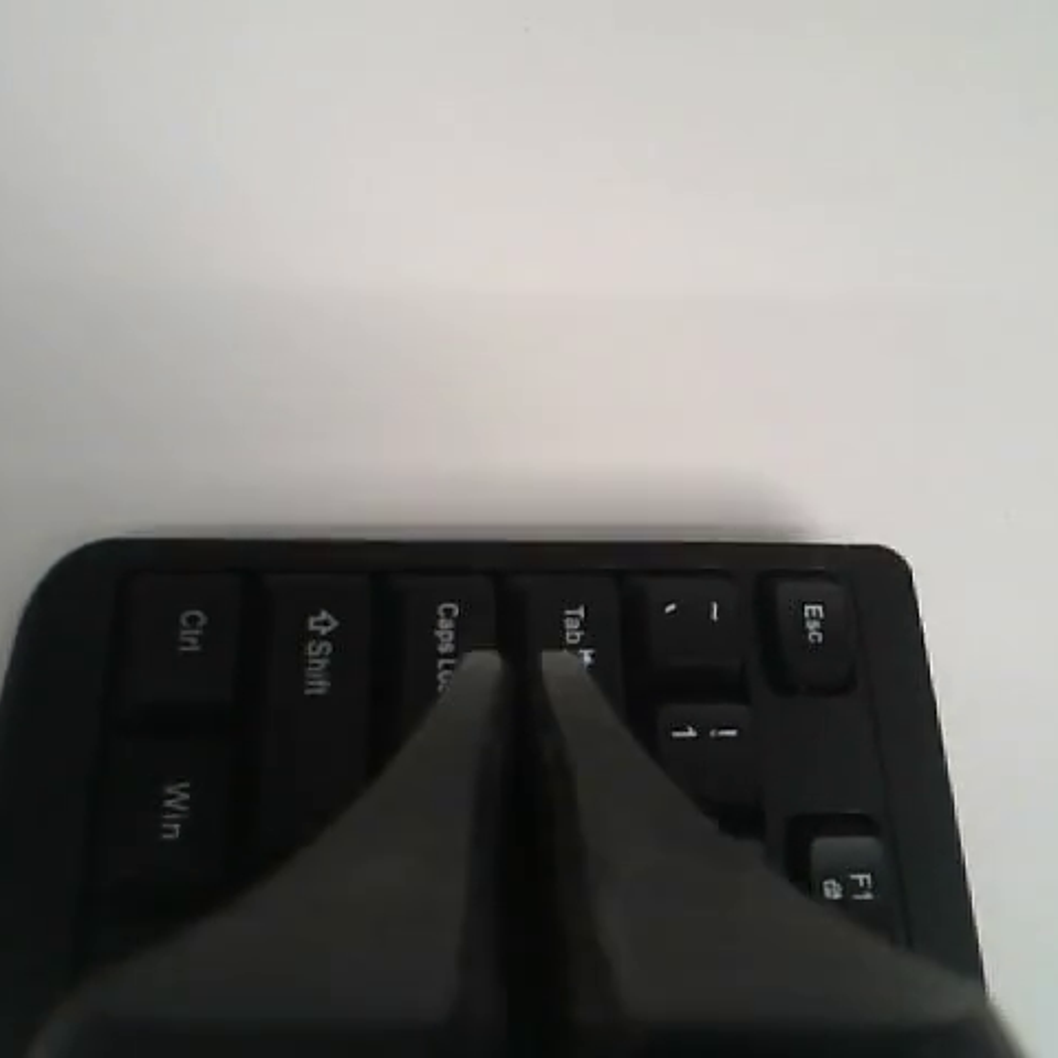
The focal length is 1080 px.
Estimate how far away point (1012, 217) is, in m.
0.236
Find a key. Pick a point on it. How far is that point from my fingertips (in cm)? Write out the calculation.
Where the fingertips would meet: pixel (519, 790), depth: about 12.0 cm
Key: pixel (181, 618), depth: about 16.1 cm
Forward = object depth - fingertip depth = 16.1 - 12.0 = 4.1 cm
Right of the fingertips: about -4.9 cm
Down from the fingertips: about -1.4 cm
Distance = sqrt(forward^2 + right^2 + down^2) = sqrt(4.1^2 + (-4.9)^2 + (-1.4)^2) = 6.5 cm
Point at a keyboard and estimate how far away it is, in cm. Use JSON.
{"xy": [210, 695], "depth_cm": 15.6}
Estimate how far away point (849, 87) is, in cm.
24.5
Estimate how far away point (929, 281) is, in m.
0.227
